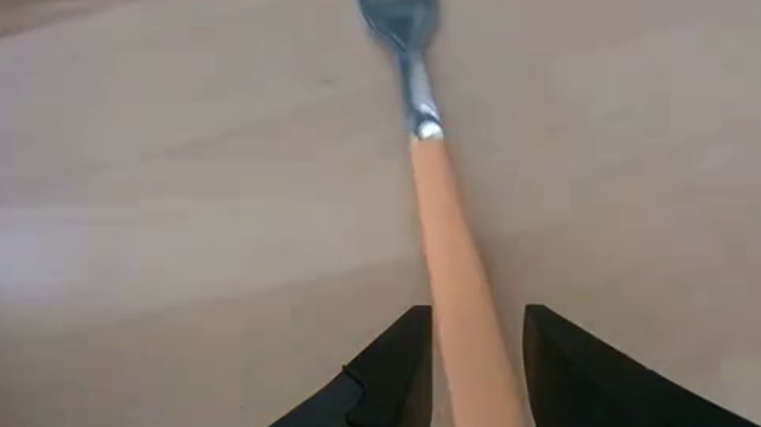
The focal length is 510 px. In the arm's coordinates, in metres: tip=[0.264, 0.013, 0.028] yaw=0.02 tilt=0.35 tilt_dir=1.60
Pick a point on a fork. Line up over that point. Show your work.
Fork: pixel (442, 252)
Spot straight below the gripper: (456, 304)
Offset right in the image ≈ -0.004 m
Offset up in the image ≈ 0.016 m
Image right, in the arm's axes = (cos(yaw), sin(yaw)) = (cos(0.02), sin(0.02)) = (1.000, 0.020)
Image up, in the arm's axes = (-sin(yaw), cos(yaw)) = (-0.020, 1.000)
Move = offset right × image right + offset up × image up = -0.004 × (1.000, 0.020) + 0.016 × (-0.020, 1.000) = (-0.004, 0.016) m
Target = tip + move = (0.264, 0.013) + (-0.004, 0.016) = (0.260, 0.029) m
Length of the move = √((-0.004)² + 0.016²) = 0.016 m
Lined up already (within 0.02 m)? 0.016 < 0.02, so yes
